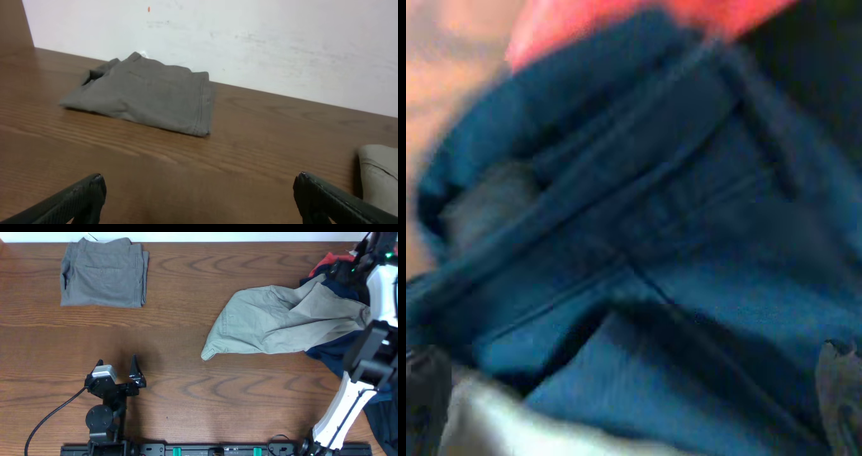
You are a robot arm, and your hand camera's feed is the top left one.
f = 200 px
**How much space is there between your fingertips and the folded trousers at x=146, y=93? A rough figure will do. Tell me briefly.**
About 356 millimeters.

